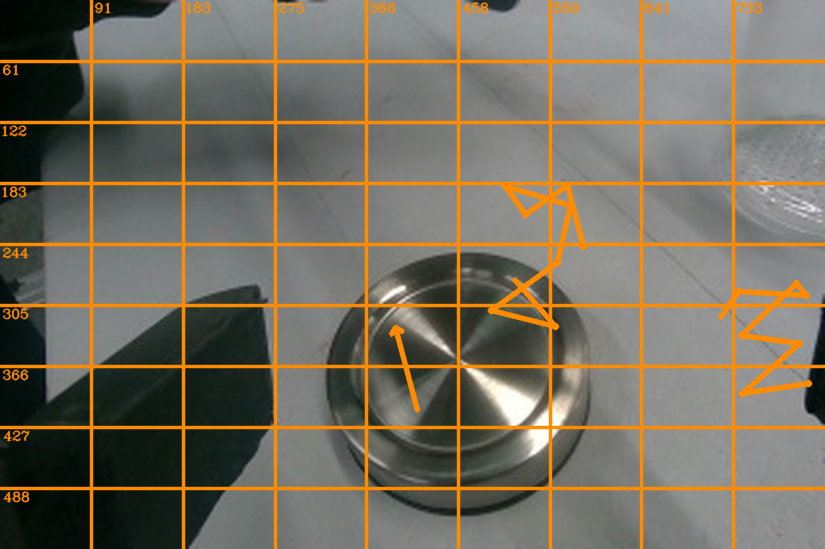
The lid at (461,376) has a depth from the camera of 14.6 cm.
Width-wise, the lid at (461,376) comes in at 6.9 cm.
